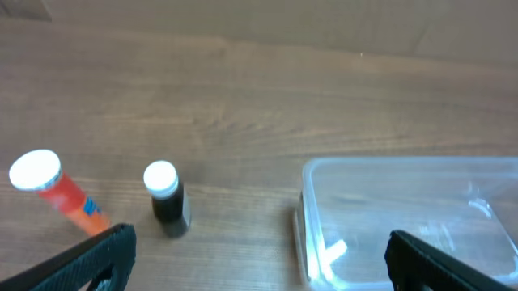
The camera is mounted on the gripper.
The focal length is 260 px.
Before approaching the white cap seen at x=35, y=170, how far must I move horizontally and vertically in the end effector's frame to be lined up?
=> left by 18.3 centimetres / down by 3.9 centimetres
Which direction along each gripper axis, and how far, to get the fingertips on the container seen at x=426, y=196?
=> right by 25.0 centimetres / down by 16.8 centimetres / forward by 24.8 centimetres
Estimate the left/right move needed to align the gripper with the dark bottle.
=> left by 8.9 centimetres
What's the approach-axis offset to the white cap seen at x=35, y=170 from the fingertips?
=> 11.0 centimetres
